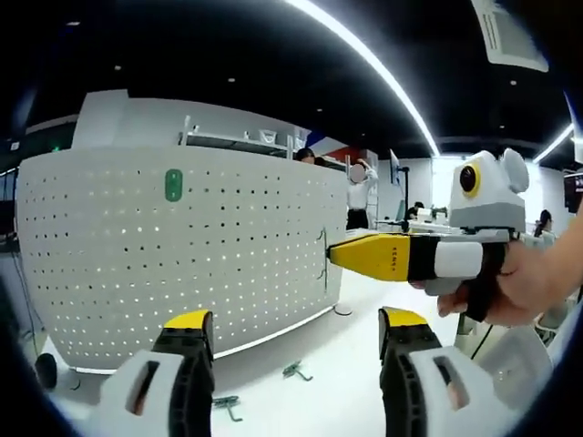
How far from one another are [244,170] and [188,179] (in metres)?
0.092

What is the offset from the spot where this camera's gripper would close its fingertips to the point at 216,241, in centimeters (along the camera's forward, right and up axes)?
(15.2, -11.6, 2.1)

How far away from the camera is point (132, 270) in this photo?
0.626ft

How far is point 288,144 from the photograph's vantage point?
2.547 meters

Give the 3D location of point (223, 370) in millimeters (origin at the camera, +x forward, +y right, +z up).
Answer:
(250, -125, -265)

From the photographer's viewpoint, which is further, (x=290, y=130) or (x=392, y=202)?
(x=392, y=202)

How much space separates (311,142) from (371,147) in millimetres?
1927

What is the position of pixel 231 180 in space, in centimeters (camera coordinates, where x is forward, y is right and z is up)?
(28.2, -9.6, 6.4)

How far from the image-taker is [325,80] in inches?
84.96

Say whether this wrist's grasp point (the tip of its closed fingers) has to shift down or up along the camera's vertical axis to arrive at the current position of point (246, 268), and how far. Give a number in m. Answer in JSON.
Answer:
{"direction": "down", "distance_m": 0.028}

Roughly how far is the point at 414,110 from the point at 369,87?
83.9 centimetres

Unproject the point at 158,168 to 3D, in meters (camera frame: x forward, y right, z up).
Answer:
(0.206, -0.183, 0.072)

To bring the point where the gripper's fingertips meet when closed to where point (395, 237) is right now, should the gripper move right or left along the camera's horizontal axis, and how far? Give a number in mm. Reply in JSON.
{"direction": "right", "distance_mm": 59}

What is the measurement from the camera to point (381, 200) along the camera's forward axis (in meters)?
5.109

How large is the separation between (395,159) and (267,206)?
2090mm

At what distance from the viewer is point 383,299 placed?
20.61 inches

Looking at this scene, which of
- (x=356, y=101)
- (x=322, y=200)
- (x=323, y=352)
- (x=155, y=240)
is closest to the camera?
(x=155, y=240)

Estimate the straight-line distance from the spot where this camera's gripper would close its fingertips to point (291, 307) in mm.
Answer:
305

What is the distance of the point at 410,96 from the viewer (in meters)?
2.036

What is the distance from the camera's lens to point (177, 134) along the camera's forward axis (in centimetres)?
213.9

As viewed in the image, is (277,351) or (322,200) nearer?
(277,351)

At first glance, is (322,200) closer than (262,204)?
No

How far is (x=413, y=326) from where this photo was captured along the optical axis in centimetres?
7.6

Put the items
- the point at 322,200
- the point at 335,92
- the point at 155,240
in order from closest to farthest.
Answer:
the point at 155,240 < the point at 322,200 < the point at 335,92

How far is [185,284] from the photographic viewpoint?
247 millimetres

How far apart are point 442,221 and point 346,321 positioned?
3736mm

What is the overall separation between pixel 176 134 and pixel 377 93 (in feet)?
10.147
